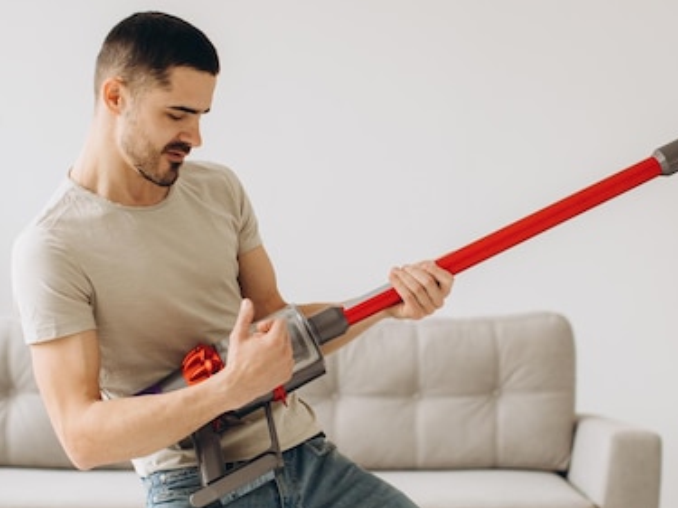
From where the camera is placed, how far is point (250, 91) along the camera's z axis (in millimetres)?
4240

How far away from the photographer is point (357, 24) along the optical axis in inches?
167

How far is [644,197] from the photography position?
4282 millimetres

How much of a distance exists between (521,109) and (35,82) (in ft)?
6.22

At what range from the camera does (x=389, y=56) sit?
4.26 m

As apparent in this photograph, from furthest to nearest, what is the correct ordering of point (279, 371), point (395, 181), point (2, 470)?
point (395, 181), point (2, 470), point (279, 371)

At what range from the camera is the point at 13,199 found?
4231 mm

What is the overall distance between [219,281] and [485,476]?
181 cm

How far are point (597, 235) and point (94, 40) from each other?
2105 mm

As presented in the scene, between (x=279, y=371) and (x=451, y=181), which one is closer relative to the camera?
(x=279, y=371)

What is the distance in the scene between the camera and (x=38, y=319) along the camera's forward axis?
59.4 inches

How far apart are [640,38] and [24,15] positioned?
2416 millimetres

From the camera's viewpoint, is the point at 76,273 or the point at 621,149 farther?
the point at 621,149

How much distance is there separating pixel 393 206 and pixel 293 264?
45cm

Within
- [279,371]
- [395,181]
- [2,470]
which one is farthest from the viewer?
[395,181]

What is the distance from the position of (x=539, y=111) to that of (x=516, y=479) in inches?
65.4

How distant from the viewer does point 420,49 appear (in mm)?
4261

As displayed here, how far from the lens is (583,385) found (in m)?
4.25

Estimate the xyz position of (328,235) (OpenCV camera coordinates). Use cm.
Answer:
(-4, -7, 422)

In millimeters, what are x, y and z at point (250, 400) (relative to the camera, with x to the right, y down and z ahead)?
(-115, 191, 1428)

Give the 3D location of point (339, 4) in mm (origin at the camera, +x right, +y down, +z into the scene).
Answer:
(0, -977, 4250)

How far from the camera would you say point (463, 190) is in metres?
4.25

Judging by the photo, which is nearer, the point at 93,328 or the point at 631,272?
the point at 93,328
